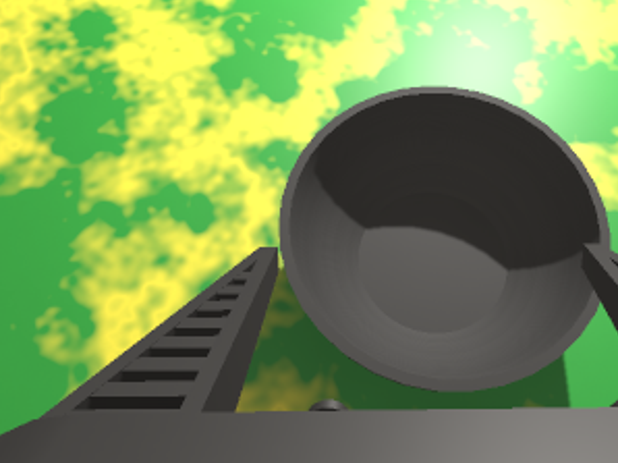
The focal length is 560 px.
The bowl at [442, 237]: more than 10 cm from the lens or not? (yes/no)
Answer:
yes
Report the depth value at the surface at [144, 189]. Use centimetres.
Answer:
about 21.7 cm
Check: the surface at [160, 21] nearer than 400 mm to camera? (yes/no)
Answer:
yes
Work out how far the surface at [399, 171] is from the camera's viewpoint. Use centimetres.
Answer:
about 20.0 cm
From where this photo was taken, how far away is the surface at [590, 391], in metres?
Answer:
about 0.173 m
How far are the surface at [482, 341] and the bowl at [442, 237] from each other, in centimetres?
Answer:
about 3.9 cm
